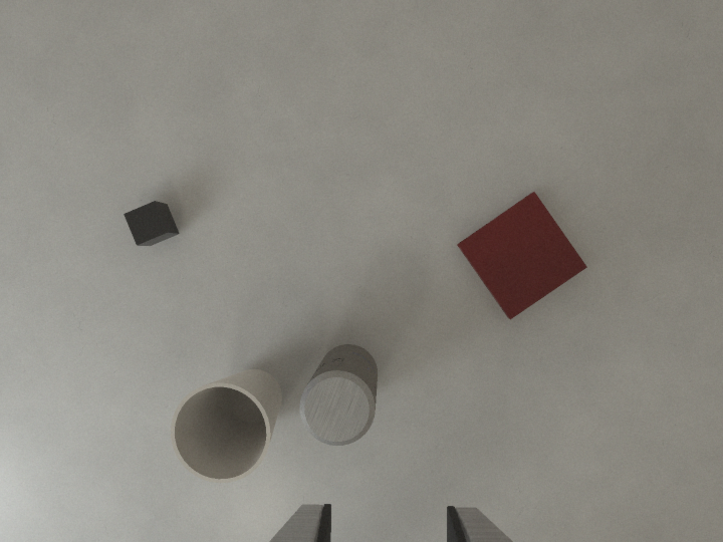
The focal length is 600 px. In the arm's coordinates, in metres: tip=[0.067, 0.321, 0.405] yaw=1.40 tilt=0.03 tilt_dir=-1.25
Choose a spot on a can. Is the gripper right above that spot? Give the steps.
Can: at (340, 396)
Spot straight below the gripper: (386, 335)
Gap right in the image ≈ -0.031 m
Gap up in the image ≈ -0.027 m
Image right, in the arm's axes = (cos(yaw), sin(yaw)) = (cos(1.40), sin(1.40)) = (0.170, 0.985)
Image up, in the arm's axes = (-sin(yaw), cos(yaw)) = (-0.985, 0.170)
Move = gap right × image right + gap up × image up = -0.031 × (0.170, 0.985) + (-0.027) × (-0.985, 0.170) = (0.021, -0.035) m
New position = tip + move = (0.067, 0.321) + (0.021, -0.035) = (0.088, 0.286) m
Distance to move = √(0.021² + (-0.035)²) = 0.041 m
Lined up (within 0.02 m)? 0.041 ≥ 0.02, so no
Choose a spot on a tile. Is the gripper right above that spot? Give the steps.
Tile: at (521, 255)
Spot straight below the gripper: (386, 335)
Gap right in the image ≈ 0.118 m
Gap up in the image ≈ 0.074 m
Image right, in the arm's axes = (cos(yaw), sin(yaw)) = (cos(1.40), sin(1.40)) = (0.170, 0.985)
Image up, in the arm's axes = (-sin(yaw), cos(yaw)) = (-0.985, 0.170)
Move = gap right × image right + gap up × image up = 0.118 × (0.170, 0.985) + 0.074 × (-0.985, 0.170) = (-0.053, 0.129) m
New position = tip + move = (0.067, 0.321) + (-0.053, 0.129) = (0.014, 0.450) m
Distance to move = √((-0.053)² + 0.129²) = 0.139 m
Lined up (within 0.02 m)? 0.139 ≥ 0.02, so no
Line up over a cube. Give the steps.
Cube: at (151, 224)
Spot straight below the gripper: (386, 335)
Gap right in the image ≈ -0.207 m
Gap up in the image ≈ 0.096 m
Image right, in the arm's axes = (cos(yaw), sin(yaw)) = (cos(1.40), sin(1.40)) = (0.170, 0.985)
Image up, in the arm's axes = (-sin(yaw), cos(yaw)) = (-0.985, 0.170)
Move = gap right × image right + gap up × image up = -0.207 × (0.170, 0.985) + 0.096 × (-0.985, 0.170) = (-0.130, -0.188) m
New position = tip + move = (0.067, 0.321) + (-0.130, -0.188) = (-0.063, 0.133) m
Distance to move = √((-0.130)² + (-0.188)²) = 0.229 m
Lined up to begin with (within 0.02 m)? 0.229 ≥ 0.02, so no
